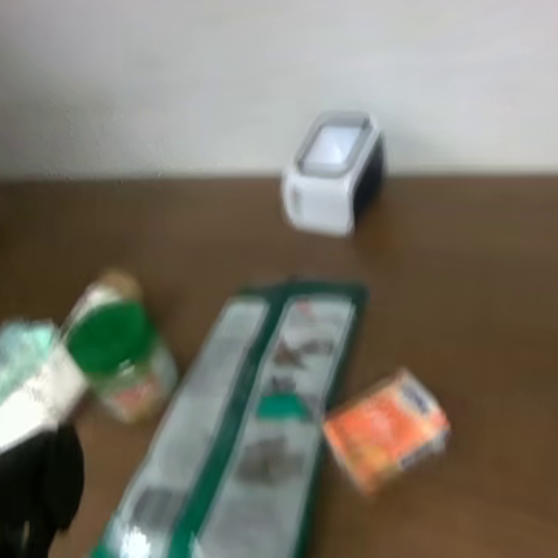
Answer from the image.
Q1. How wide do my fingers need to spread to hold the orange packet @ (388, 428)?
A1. 2.2 in.

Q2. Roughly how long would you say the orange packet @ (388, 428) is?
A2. 3.0 in.

